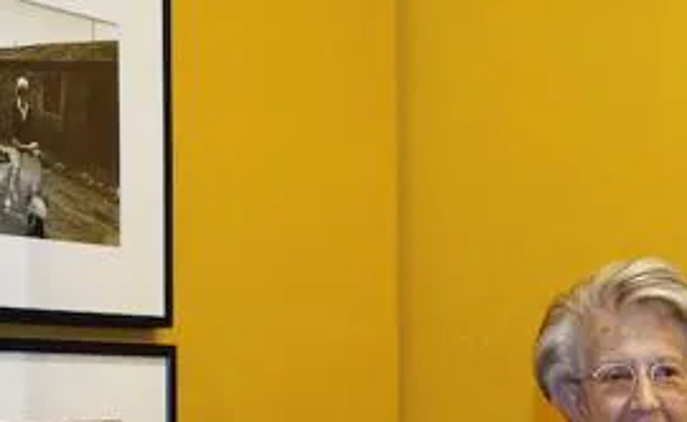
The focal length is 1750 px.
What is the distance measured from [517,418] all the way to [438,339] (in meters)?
0.26

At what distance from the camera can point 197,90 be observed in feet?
11.1

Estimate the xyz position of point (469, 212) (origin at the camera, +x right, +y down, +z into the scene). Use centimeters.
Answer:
(28, 0, 390)

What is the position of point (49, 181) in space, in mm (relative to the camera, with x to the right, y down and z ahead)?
(-490, -48, 3008)

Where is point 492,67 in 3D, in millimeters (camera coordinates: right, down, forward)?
(331, -320, 3910)

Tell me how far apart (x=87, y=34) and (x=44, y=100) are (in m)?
0.17

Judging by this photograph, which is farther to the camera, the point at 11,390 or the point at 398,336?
the point at 398,336

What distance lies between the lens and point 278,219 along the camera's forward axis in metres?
3.57

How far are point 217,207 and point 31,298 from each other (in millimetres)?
555

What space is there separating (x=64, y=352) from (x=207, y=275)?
0.43 m

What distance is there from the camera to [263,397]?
349 centimetres

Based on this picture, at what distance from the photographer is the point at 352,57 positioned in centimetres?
385

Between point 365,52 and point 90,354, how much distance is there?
115 centimetres

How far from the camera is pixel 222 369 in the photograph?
3.38 metres

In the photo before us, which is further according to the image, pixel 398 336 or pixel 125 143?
pixel 398 336

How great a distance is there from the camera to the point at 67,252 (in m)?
3.02

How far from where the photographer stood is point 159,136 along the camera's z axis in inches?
127

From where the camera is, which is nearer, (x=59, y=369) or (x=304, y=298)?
(x=59, y=369)

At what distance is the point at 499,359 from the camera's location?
384 cm

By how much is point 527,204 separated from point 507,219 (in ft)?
0.19

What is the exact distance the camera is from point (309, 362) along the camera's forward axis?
11.9ft
